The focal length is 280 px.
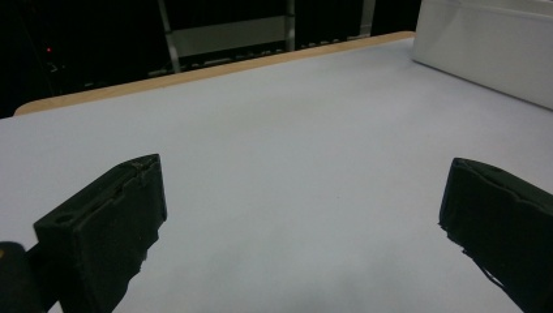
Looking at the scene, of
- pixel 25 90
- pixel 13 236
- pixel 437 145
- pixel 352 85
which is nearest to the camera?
pixel 13 236

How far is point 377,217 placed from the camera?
21.0 cm

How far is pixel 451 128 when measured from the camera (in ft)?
1.00

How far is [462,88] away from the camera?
1.258 ft

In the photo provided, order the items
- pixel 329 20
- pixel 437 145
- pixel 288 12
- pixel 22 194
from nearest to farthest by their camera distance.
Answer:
pixel 22 194, pixel 437 145, pixel 288 12, pixel 329 20

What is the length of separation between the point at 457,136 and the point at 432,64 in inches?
7.61

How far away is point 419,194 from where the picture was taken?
22.7cm

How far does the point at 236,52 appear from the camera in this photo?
200.9 cm

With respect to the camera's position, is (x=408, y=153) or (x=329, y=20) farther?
(x=329, y=20)

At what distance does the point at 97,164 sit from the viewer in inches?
10.48

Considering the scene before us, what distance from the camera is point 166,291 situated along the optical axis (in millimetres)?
168

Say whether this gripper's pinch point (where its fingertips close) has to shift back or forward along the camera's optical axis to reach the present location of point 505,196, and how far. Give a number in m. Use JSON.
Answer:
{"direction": "back", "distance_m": 0.044}

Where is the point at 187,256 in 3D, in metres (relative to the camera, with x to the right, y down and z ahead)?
(-0.059, 0.066, 0.187)

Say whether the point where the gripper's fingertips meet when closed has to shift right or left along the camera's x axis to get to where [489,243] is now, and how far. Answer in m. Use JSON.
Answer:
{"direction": "right", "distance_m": 0.046}

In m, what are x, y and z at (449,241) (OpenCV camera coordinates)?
(0.118, 0.058, 0.192)

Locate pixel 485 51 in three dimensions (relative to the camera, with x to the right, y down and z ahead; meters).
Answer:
(0.270, -0.136, 0.362)

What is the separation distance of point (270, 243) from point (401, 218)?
98 mm

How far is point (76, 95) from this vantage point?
431 mm

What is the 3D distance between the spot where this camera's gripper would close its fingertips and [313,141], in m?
0.18

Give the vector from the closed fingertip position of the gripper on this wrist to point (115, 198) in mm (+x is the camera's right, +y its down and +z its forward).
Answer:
(-48, 8, -45)

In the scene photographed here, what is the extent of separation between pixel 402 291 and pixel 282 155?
0.491ft

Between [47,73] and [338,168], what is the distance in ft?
4.61

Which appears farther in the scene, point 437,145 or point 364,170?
point 437,145

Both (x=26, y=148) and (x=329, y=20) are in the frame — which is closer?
(x=26, y=148)

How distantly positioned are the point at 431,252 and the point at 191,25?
174.1 centimetres

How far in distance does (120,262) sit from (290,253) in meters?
0.13

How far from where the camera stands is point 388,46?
1.749ft
